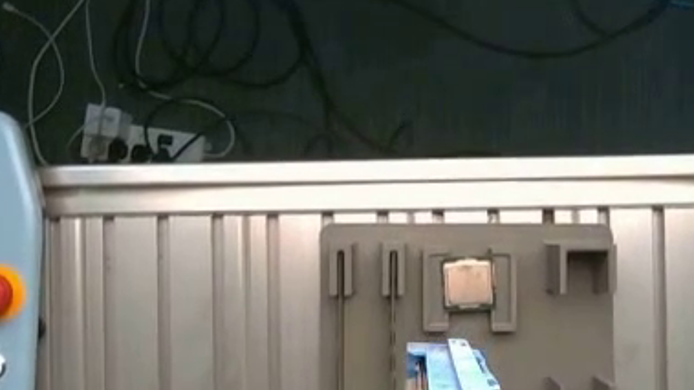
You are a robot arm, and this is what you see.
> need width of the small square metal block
3 centimeters.
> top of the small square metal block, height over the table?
2 centimeters.
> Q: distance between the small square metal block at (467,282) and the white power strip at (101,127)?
99 centimeters.
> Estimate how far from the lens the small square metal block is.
50 centimeters.
